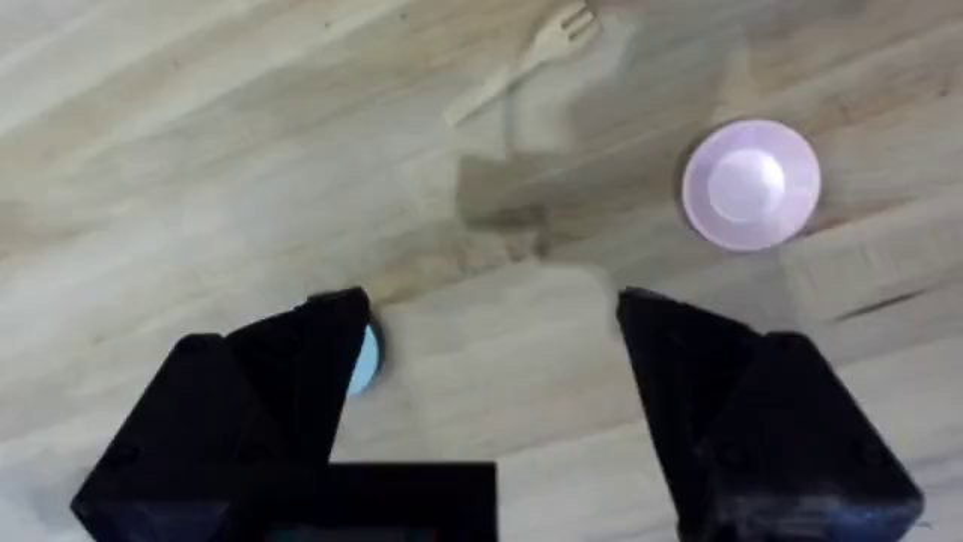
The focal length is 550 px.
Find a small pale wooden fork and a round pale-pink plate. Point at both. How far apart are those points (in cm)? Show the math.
Small pale wooden fork: at (569, 29), depth ≈ 34.3 cm
Round pale-pink plate: at (750, 179), depth ≈ 34.2 cm
Offset across the image ≈ 14.6 cm
Depth offset = 34.3 − 34.2 = 0.1 cm
Distance = √(offset across the image² + depth offset²) = √(14.6² + 0.1²) = 14.6 cm
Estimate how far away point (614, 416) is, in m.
0.40
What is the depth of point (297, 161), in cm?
39.3
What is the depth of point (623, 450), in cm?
40.3
